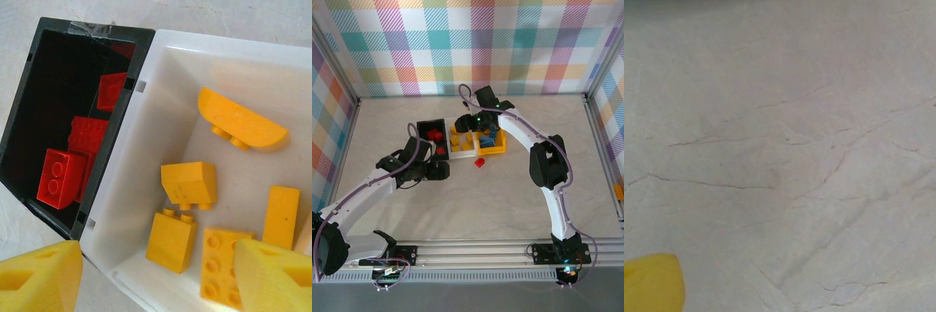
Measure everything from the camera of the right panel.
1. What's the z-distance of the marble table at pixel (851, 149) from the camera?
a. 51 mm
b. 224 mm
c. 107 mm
b
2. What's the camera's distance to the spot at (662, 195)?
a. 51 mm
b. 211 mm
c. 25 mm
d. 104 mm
b
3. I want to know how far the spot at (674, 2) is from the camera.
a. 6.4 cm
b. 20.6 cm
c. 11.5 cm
b
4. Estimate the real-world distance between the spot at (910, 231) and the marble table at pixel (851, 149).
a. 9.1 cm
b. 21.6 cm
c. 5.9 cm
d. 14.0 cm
c
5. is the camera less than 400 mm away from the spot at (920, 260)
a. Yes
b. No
a
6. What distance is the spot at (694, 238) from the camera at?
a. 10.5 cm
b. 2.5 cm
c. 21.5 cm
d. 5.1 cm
c
